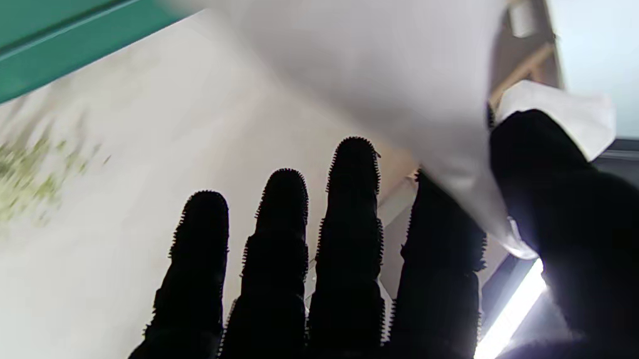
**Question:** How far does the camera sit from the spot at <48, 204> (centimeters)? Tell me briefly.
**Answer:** From where the picture was taken, the spot at <48, 204> is about 51.6 centimeters away.

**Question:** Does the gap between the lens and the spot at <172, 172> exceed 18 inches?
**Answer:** yes

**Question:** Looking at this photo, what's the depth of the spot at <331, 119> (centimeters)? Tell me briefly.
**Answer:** The depth of the spot at <331, 119> is 69.2 centimeters.

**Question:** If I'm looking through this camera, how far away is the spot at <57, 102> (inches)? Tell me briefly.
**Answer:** Measured from the camera, the spot at <57, 102> is 19.6 inches away.

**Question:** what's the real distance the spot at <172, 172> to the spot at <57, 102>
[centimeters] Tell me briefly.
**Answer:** The straight-line distance between the spot at <172, 172> and the spot at <57, 102> is 18.0 centimeters.

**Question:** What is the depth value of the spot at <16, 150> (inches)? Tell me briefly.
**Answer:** The spot at <16, 150> is at a depth of 19.0 inches.

